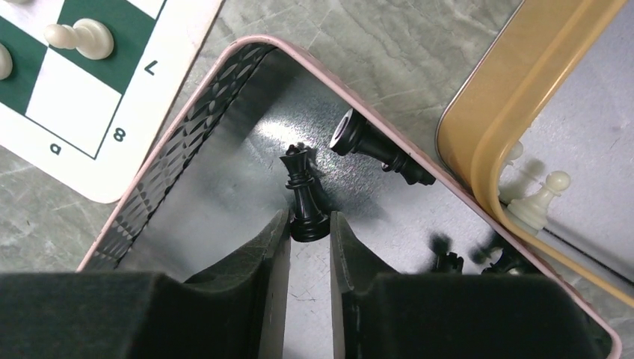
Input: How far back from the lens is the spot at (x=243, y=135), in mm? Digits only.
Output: 147
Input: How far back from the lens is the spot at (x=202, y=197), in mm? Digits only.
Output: 159
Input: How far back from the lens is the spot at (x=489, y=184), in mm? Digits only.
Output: 91
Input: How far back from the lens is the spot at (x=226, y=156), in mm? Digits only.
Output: 151
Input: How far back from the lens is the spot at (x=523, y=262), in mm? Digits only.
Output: 143
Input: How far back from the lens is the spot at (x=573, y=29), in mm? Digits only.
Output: 83
